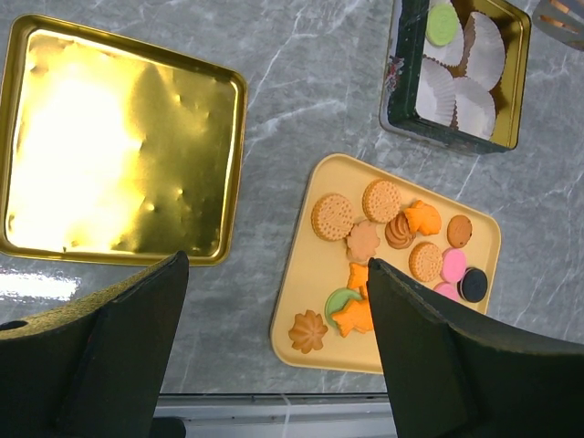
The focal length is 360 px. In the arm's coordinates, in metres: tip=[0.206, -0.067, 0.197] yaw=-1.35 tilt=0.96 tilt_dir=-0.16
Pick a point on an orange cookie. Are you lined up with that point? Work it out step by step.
Orange cookie: pixel (331, 216)
Going straight down, the gripper lands at: (188, 237)
Gap right in the image ≈ 0.141 m
Gap up in the image ≈ 0.020 m
Image right, in the arm's axes = (cos(yaw), sin(yaw)) = (cos(-1.35), sin(-1.35)) = (0.219, -0.976)
Image up, in the arm's axes = (-sin(yaw), cos(yaw)) = (0.976, 0.219)
Move = gap right · image right + gap up · image up = 0.141 · (0.219, -0.976) + 0.020 · (0.976, 0.219) = (0.050, -0.133) m
Goal = tip + move = (0.206, -0.067) + (0.050, -0.133) = (0.256, -0.200) m
Length of the move = √(0.050² + (-0.133)²) = 0.142 m
Lined up (within 0.02 m)? 0.142 ≥ 0.02, so no
